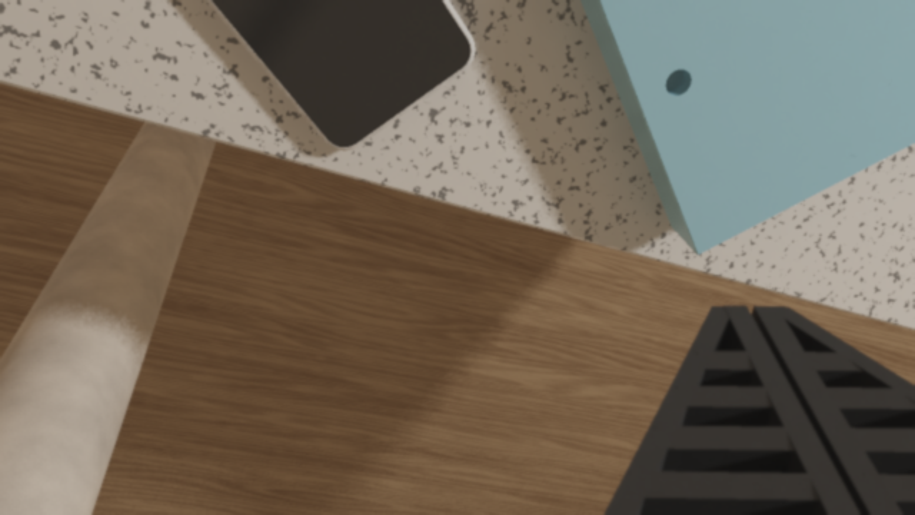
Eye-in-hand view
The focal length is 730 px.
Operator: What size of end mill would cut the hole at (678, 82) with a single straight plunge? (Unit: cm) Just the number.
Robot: 1
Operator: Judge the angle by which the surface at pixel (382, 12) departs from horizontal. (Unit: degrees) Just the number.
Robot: 0
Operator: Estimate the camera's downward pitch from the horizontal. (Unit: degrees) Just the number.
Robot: 59
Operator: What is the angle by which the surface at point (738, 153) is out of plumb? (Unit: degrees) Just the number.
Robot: 90
